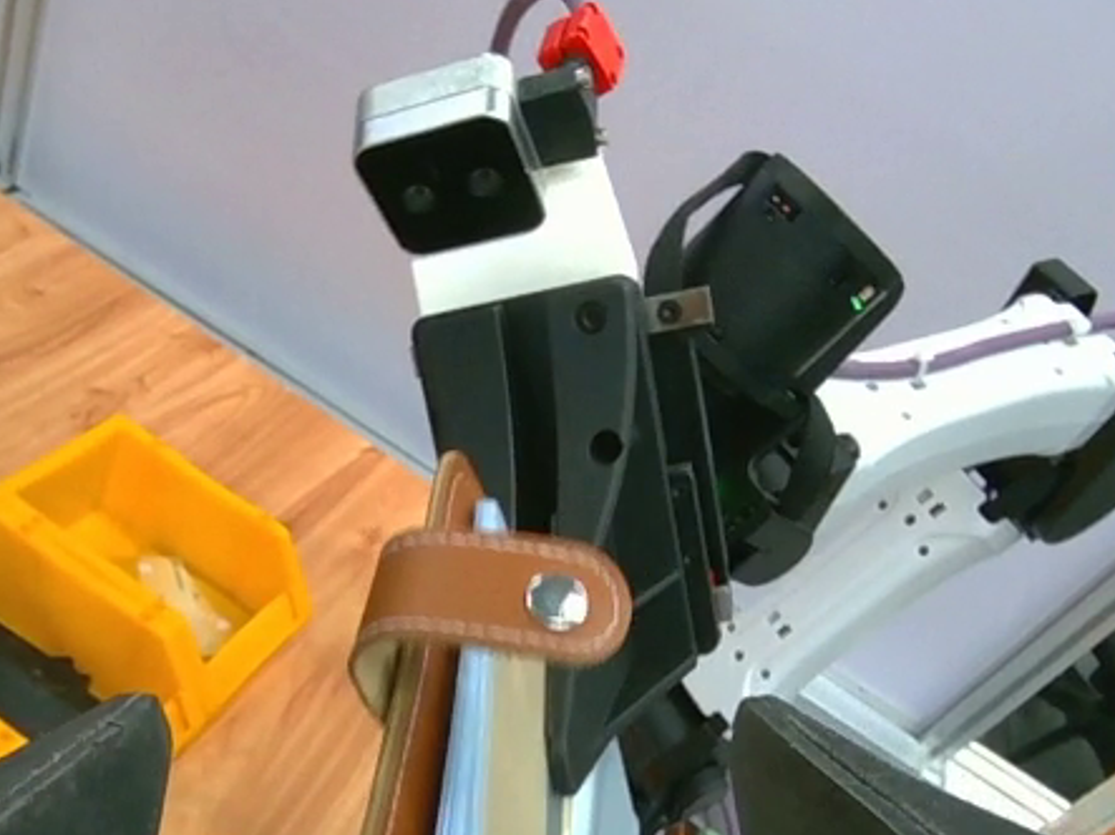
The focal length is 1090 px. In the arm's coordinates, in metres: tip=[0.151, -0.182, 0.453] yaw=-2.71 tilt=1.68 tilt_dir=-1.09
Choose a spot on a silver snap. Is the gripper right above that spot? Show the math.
Silver snap: pixel (552, 592)
Spot straight below the gripper: (375, 800)
Gap right in the image ≈ 0.015 m
Gap up in the image ≈ 0.021 m
Image right, in the arm's axes = (cos(yaw), sin(yaw)) = (cos(-2.71), sin(-2.71)) = (-0.908, -0.418)
Image up, in the arm's axes = (-sin(yaw), cos(yaw)) = (0.418, -0.908)
Move = gap right × image right + gap up × image up = 0.015 × (-0.908, -0.418) + 0.021 × (0.418, -0.908) = (-0.005, -0.025) m
New position = tip + move = (0.151, -0.182) + (-0.005, -0.025) = (0.146, -0.207) m
Length of the move = √((-0.005)² + (-0.025)²) = 0.025 m
Lined up (within 0.02 m)? 0.025 ≥ 0.02, so no
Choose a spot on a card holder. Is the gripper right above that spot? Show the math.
Card holder: pixel (456, 574)
Spot straight below the gripper: (375, 800)
Gap right in the image ≈ 0.002 m
Gap up in the image ≈ 0.026 m
Image right, in the arm's axes = (cos(yaw), sin(yaw)) = (cos(-2.71), sin(-2.71)) = (-0.908, -0.418)
Image up, in the arm's axes = (-sin(yaw), cos(yaw)) = (0.418, -0.908)
Move = gap right × image right + gap up × image up = 0.002 × (-0.908, -0.418) + 0.026 × (0.418, -0.908) = (0.009, -0.024) m
New position = tip + move = (0.151, -0.182) + (0.009, -0.024) = (0.160, -0.206) m
Length of the move = √(0.009² + (-0.024)²) = 0.026 m
Lined up (within 0.02 m)? 0.026 ≥ 0.02, so no
